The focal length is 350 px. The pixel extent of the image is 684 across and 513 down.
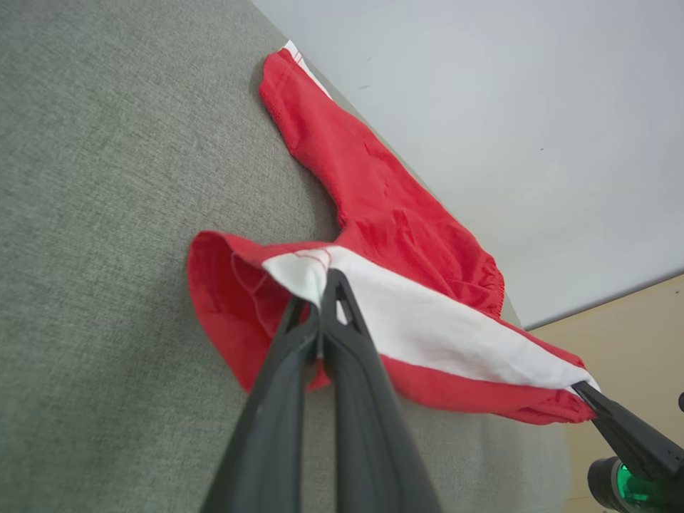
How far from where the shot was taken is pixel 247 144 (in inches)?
8.22

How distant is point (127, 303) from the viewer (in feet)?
0.41

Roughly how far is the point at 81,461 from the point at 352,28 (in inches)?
24.67

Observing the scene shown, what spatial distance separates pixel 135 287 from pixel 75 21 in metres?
0.12

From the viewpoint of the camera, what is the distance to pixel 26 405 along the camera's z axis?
0.09 m

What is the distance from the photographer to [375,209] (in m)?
0.27

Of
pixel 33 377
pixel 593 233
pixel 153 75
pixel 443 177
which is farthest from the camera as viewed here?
pixel 593 233

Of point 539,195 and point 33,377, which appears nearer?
point 33,377

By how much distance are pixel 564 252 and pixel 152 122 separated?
1.27 meters

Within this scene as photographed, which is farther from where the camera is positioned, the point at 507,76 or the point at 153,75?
the point at 507,76

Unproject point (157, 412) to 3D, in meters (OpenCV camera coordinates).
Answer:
(-0.068, 0.058, 0.124)

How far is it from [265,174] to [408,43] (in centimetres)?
50.6

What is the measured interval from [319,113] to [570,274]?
126.6 cm

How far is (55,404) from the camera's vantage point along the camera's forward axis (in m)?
0.10

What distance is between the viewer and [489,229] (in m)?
1.02

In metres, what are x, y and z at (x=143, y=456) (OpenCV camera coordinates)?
(-0.069, 0.070, 0.116)

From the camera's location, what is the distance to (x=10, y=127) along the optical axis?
0.10m

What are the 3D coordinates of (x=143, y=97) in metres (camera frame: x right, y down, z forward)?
(-0.094, -0.075, 0.154)

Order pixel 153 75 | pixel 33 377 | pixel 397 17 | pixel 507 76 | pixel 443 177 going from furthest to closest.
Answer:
1. pixel 443 177
2. pixel 507 76
3. pixel 397 17
4. pixel 153 75
5. pixel 33 377

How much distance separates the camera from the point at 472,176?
856mm

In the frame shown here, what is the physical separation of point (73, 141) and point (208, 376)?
0.11 meters

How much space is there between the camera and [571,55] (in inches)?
25.27

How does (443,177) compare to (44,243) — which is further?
(443,177)
